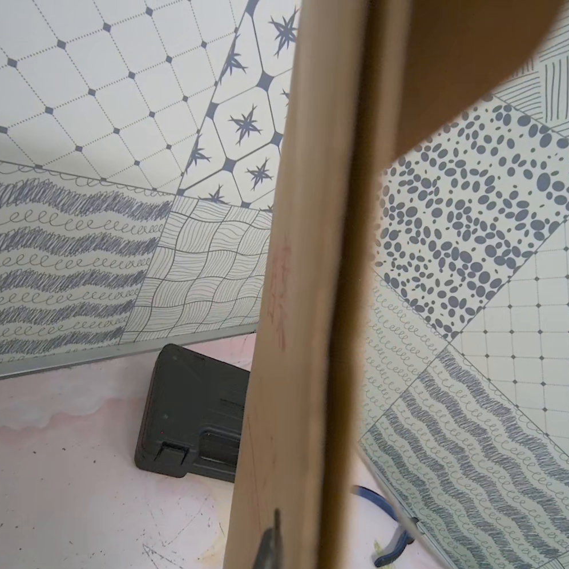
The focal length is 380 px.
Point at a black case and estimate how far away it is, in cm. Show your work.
Position in the image: (192, 424)
Opposite edges: (182, 476), (207, 357)
Size in the image = sqrt((207 - 182)^2 + (476 - 357)^2) = 122 px
Real size ≈ 18.0 cm
Distance = focal length * real size / size in the image = 380 * 18.0 / 122 = 56.1 cm
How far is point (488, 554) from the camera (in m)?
0.723
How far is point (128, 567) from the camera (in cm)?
42.4
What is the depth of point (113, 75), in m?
0.384
